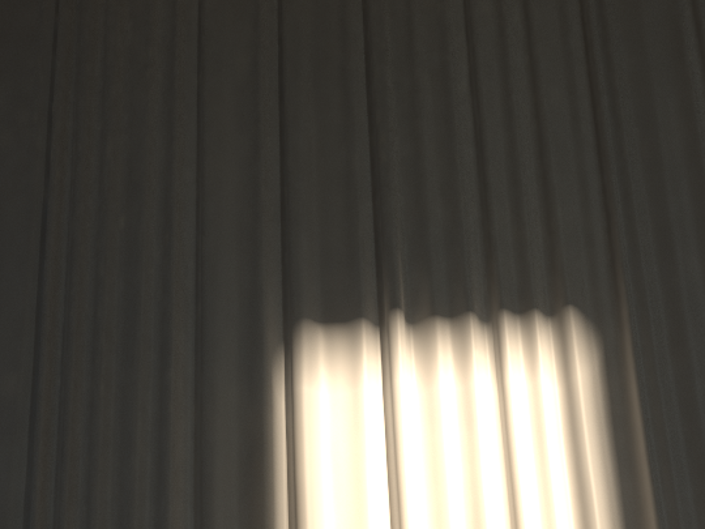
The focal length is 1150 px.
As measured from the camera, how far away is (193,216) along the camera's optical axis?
24.7ft

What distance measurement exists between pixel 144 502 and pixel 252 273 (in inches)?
63.0

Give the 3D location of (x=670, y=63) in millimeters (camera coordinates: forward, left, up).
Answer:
(7896, -1990, 1221)

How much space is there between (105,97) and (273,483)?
2965 mm

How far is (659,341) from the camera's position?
22.8 ft

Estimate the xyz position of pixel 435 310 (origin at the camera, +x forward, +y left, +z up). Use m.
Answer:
(7.06, -0.50, -0.28)

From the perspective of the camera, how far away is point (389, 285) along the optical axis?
7.09 m

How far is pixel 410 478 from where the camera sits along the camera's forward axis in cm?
647

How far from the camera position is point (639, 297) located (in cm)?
711

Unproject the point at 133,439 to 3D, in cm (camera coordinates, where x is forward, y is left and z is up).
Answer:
(666, 129, -101)

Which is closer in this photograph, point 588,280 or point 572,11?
point 588,280

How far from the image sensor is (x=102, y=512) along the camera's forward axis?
646 centimetres

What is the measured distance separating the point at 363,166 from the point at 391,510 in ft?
7.48

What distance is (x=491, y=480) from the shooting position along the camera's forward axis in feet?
21.5

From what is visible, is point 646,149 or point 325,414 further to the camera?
point 646,149

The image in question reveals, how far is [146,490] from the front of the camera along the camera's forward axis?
654 centimetres

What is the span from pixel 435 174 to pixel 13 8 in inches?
126

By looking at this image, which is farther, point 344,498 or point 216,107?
point 216,107

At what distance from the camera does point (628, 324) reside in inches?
273

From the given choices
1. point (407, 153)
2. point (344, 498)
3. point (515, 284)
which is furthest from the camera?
point (407, 153)

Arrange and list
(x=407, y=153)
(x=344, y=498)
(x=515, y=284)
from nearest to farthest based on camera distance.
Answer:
(x=344, y=498)
(x=515, y=284)
(x=407, y=153)

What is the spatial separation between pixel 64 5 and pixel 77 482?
345 centimetres

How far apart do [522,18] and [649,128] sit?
115 centimetres
